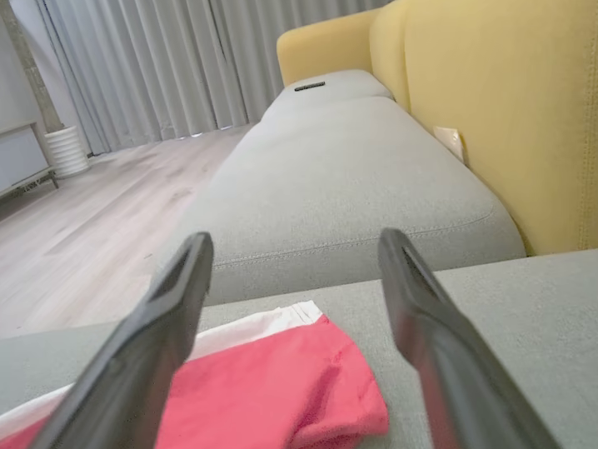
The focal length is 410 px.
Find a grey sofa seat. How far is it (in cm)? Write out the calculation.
Location: (336, 172)
Opposite edges: (183, 216), (471, 172)
Size in pixels = sqrt((471 - 183)**2 + (216 - 172)**2) = 291 px
Real size ~ 50.7 cm
Depth = focal length * real size / size in pixels = 410 * 50.7 / 291 = 71.4 cm
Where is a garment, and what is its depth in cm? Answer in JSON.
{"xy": [276, 404], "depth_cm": 24.3}
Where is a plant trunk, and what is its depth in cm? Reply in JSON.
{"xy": [2, 4], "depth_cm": 291.5}
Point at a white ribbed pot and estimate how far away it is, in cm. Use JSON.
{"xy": [66, 146], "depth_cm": 320.6}
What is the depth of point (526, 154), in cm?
55.2
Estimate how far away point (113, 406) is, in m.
0.06
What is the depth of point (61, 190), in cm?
290.1
